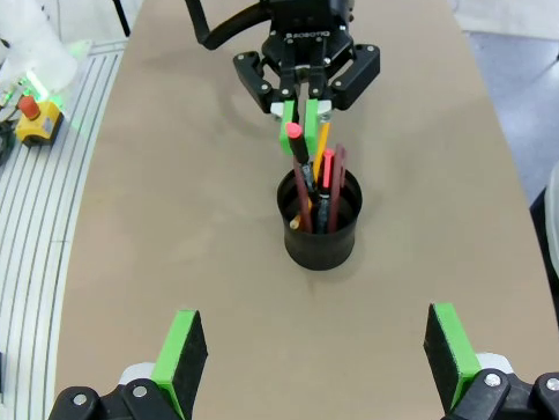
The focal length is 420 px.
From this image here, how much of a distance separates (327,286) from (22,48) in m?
0.758

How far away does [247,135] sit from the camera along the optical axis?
569 mm

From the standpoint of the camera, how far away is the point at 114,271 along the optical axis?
491 millimetres

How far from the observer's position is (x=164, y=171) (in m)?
0.552

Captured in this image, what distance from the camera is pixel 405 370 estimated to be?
408 mm

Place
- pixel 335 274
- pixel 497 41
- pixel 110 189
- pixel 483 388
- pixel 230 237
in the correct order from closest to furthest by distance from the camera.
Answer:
pixel 483 388, pixel 335 274, pixel 230 237, pixel 110 189, pixel 497 41

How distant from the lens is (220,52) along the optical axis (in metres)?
0.657

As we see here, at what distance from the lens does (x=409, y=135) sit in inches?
21.61

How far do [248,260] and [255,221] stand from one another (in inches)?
2.00

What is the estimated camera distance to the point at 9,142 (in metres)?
0.780

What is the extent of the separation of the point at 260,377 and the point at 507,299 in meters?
0.294

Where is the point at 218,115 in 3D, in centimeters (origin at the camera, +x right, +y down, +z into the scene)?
(-8.8, -13.6, 59.2)

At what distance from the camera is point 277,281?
1.540ft

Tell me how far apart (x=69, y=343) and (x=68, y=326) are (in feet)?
0.067

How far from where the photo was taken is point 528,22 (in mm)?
1986

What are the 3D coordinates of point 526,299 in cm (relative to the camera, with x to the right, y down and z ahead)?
(28.8, 10.7, 42.7)

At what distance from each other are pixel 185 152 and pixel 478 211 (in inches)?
15.58

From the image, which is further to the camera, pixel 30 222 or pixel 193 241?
pixel 30 222

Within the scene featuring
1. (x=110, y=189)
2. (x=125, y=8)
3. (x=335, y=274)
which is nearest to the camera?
(x=335, y=274)

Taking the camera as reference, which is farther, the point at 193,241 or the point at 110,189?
the point at 110,189

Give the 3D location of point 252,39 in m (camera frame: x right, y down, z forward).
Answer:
(-0.048, -0.283, 0.665)

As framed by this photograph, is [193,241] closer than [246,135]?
Yes

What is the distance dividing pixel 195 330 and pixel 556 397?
0.106 meters
